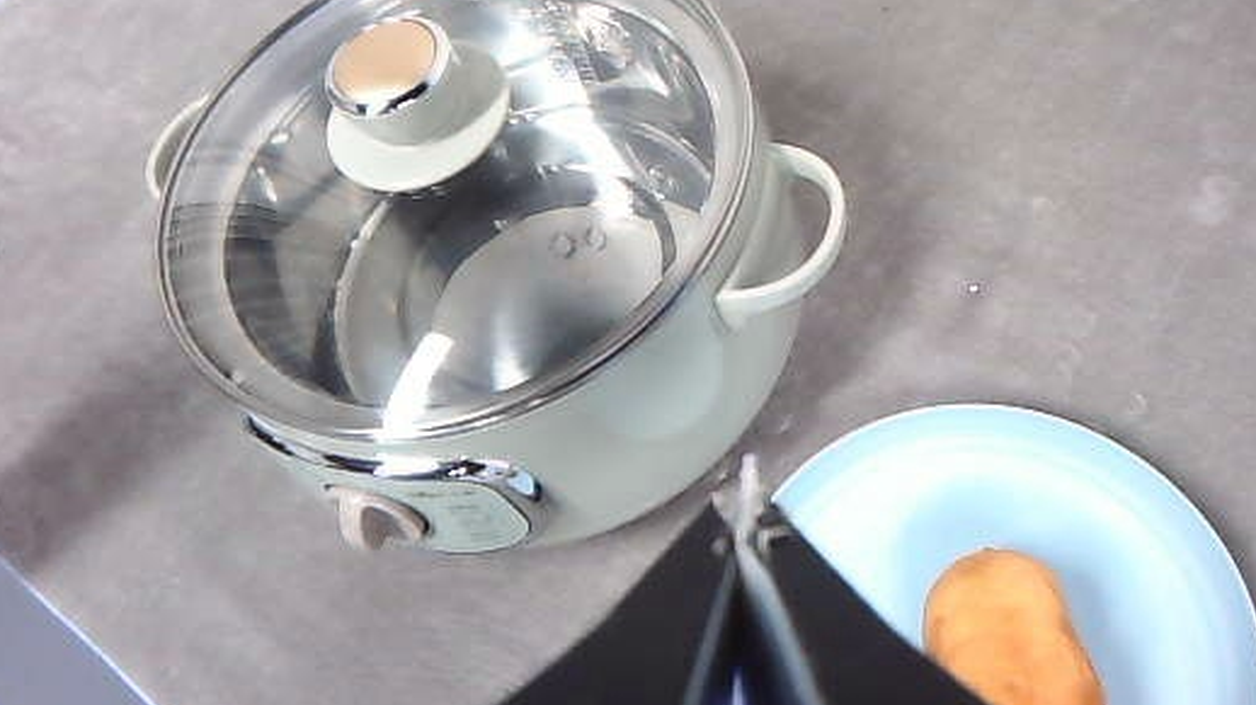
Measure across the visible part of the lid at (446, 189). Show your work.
True span: about 23.3 cm
Opposite edges: (194, 358), (712, 12)
Apparent span = sqrt((712 - 194)^2 + (358 - 12)^2) = 623 px
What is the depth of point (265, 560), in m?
0.51
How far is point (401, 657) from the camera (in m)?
0.48
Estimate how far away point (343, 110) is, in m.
0.39
